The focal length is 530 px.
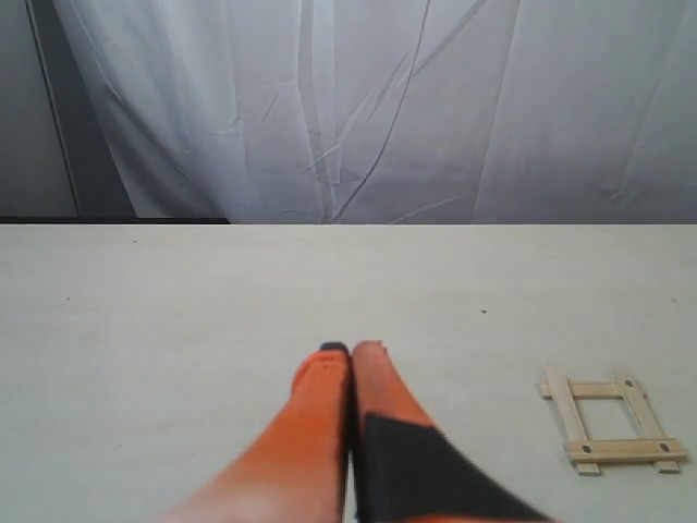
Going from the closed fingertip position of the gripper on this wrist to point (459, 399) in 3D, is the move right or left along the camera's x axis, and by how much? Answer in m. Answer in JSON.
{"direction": "right", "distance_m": 0.110}

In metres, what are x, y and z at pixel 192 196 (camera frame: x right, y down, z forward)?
(-0.295, -0.078, 1.023)

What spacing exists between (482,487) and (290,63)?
2.594 feet

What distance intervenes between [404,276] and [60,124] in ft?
2.324

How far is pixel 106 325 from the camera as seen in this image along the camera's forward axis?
0.589 meters

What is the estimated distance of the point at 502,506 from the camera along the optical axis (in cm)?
6.2

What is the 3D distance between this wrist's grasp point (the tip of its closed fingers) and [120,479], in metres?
0.412

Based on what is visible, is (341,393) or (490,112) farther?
(490,112)

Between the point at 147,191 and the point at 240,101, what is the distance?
13.59 inches

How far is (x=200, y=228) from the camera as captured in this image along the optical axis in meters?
0.759

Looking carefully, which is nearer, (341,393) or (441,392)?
(341,393)

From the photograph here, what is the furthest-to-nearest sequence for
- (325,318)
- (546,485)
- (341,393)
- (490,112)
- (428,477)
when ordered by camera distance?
(490,112), (325,318), (546,485), (341,393), (428,477)

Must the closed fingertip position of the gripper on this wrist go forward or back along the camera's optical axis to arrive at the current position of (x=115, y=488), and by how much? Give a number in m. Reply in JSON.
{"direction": "forward", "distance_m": 0.320}

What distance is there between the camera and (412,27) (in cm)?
77.3

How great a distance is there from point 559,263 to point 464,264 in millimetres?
137

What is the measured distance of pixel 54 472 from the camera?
44.7cm

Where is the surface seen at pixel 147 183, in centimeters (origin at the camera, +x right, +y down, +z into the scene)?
(-38.7, -10.5, 104.4)

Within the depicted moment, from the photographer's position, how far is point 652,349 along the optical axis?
2.039ft

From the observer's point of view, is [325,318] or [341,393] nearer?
[341,393]

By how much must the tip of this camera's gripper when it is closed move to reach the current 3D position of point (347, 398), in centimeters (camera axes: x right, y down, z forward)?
(-0.2, -0.3, -2.4)

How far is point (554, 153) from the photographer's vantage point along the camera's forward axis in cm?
90.5

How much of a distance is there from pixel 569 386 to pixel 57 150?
0.958 meters

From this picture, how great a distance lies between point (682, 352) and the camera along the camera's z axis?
0.621 meters

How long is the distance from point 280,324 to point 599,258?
18.53 inches

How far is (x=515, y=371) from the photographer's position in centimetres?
57.7

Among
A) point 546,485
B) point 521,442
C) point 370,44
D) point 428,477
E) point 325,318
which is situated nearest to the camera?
point 428,477

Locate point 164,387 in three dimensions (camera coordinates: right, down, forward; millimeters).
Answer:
(-177, 146, 526)
